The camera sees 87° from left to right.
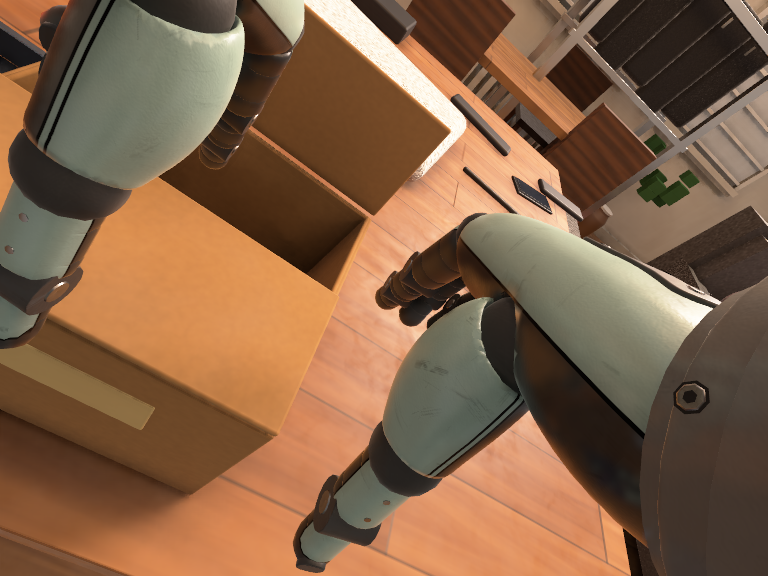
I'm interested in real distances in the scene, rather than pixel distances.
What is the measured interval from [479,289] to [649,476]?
60 mm

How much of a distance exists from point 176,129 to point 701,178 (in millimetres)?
4214

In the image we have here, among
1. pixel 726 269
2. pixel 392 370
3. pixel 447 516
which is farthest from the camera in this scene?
pixel 726 269

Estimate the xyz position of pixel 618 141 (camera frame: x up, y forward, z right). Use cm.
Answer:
(65.9, 181.8, 105.4)

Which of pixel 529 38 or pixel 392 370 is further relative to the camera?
pixel 529 38

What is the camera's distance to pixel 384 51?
2.765ft

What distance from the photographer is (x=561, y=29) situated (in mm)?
2322

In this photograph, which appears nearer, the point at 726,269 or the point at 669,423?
the point at 669,423

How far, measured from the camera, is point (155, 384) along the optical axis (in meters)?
0.187

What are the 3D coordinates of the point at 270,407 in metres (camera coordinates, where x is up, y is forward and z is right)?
(-0.059, 0.200, -0.056)

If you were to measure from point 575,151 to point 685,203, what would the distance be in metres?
2.277

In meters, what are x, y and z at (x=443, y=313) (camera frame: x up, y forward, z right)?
(-0.014, 0.215, 0.032)

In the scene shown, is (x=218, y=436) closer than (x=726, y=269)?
Yes

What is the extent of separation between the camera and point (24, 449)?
0.264 m

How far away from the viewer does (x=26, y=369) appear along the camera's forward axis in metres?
0.207

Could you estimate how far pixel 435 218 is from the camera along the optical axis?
72.7 centimetres

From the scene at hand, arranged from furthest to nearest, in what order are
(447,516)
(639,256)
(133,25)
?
(639,256) → (447,516) → (133,25)

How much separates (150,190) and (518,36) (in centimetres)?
339.7

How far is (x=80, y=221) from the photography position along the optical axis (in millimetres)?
94

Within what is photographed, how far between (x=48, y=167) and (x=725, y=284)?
2.824 metres

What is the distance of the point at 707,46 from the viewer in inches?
78.50

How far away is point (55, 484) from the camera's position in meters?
0.264

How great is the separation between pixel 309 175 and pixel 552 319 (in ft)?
0.924
